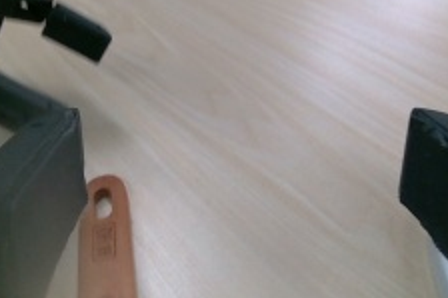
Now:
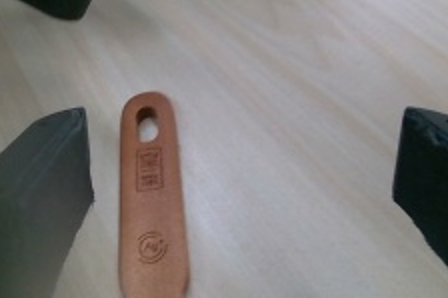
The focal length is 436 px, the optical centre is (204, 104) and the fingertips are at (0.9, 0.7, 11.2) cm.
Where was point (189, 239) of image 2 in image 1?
out of view
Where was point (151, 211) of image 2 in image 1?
[105, 277]
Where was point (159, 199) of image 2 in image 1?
[112, 266]
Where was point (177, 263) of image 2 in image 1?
out of view
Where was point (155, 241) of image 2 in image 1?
out of view
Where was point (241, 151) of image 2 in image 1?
[184, 221]
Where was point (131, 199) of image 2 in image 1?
[88, 268]
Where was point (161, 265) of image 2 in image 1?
out of view
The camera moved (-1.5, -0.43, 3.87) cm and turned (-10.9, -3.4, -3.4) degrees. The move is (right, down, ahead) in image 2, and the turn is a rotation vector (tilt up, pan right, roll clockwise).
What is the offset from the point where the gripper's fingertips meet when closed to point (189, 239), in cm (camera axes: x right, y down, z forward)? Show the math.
In image 1: out of view, so can't triangulate
Depth ≈ 16.8 cm
Right of the camera = (x - centre x) × depth / focal length = (189 - 204) × 16.8 / 436 = -0.6 cm
Down from the camera = (y - centre y) × depth / focal length = (239 - 104) × 16.8 / 436 = 5.2 cm
From the fingertips = (right, down, depth) - fingertips = (-0.6, 5.2, 16.8) - (0.9, 0.7, 11.2) = (-1.5, 4.5, 5.6) cm
Is that point where the fingertips would close? no
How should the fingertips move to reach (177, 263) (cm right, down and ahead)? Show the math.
In image 1: out of view, so can't triangulate
Depth ≈ 15.5 cm
Right of the camera = (x - centre x) × depth / focal length = (177 - 204) × 15.5 / 436 = -1.0 cm
Down from the camera = (y - centre y) × depth / focal length = (263 - 104) × 15.5 / 436 = 5.7 cm
From the fingertips = (right, down, depth) - fingertips = (-1.0, 5.7, 15.5) - (0.9, 0.7, 11.2) = (-1.9, 5.0, 4.3) cm
Is that point where the fingertips would close? no
